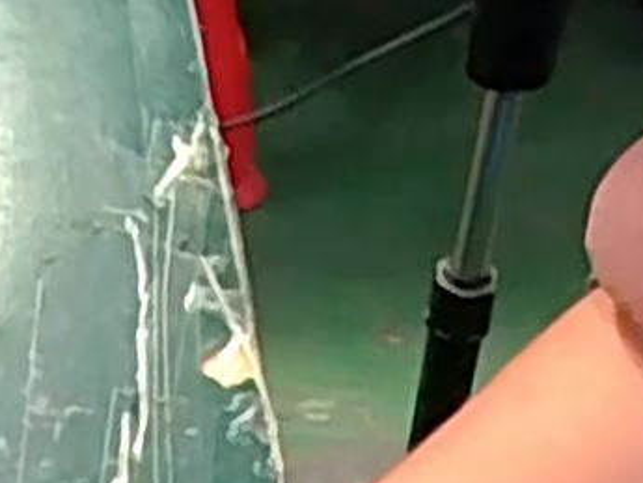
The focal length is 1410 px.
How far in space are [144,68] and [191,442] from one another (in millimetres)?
164

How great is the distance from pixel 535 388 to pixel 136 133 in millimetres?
186

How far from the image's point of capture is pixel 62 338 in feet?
1.227

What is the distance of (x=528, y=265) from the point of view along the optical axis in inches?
61.80

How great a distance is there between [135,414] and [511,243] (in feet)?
4.064

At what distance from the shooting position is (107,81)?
0.463 metres

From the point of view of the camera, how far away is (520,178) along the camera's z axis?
1556 mm

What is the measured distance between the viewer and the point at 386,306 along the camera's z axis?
5.566 ft

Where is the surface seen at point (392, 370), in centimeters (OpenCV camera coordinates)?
(7.2, 13.1, 144.2)

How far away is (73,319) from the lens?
14.96 inches

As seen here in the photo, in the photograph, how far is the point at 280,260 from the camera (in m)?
1.650

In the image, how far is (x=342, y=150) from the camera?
178.1 cm

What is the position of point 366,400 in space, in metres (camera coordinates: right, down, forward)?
(0.045, 0.161, 1.439)

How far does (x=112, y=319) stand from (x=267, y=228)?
4.127 feet

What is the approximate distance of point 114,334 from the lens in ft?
1.239

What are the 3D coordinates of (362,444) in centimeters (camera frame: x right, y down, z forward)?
(3.8, 19.1, 133.0)
